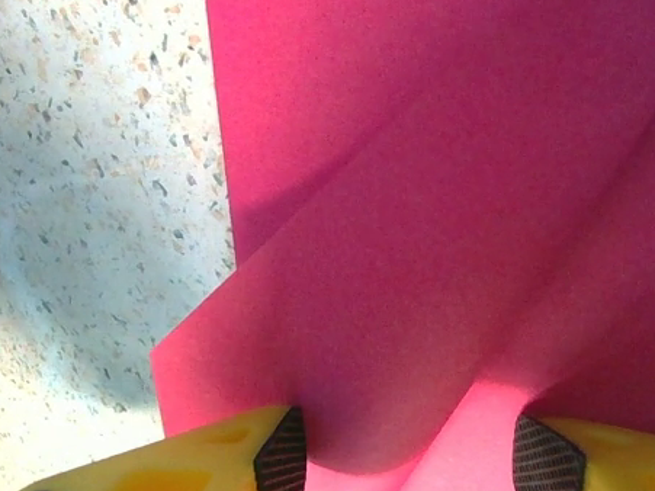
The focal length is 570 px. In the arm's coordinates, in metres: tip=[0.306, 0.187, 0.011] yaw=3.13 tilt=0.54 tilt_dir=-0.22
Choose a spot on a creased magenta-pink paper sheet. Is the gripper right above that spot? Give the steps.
Creased magenta-pink paper sheet: at (574, 191)
Where the gripper would land: (421, 433)
Offset right in the image ≈ 0.020 m
Offset up in the image ≈ 0.044 m
Image right, in the arm's axes = (cos(yaw), sin(yaw)) = (cos(3.13), sin(3.13)) = (-1.000, 0.012)
Image up, in the arm's axes = (-sin(yaw), cos(yaw)) = (-0.012, -1.000)
Move = offset right × image right + offset up × image up = 0.020 × (-1.000, 0.012) + 0.044 × (-0.012, -1.000) = (-0.021, -0.044) m
Goal = tip + move = (0.306, 0.187) + (-0.021, -0.044) = (0.285, 0.143) m
Distance to move = √((-0.021)² + (-0.044)²) = 0.049 m
Lined up (within 0.02 m)? 0.049 ≥ 0.02, so no
